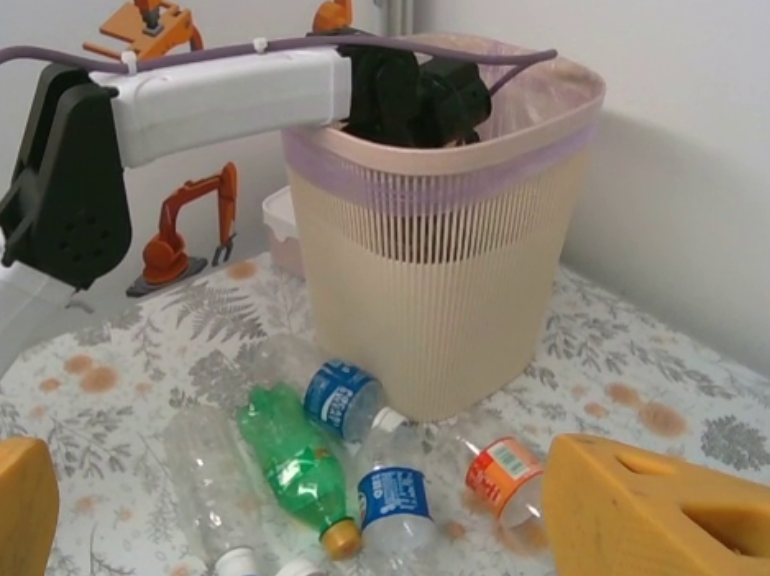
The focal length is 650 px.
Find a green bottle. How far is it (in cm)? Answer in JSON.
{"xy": [299, 465], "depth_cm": 53.3}
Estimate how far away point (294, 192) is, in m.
0.602
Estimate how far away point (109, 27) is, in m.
0.733
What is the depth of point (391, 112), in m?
0.503
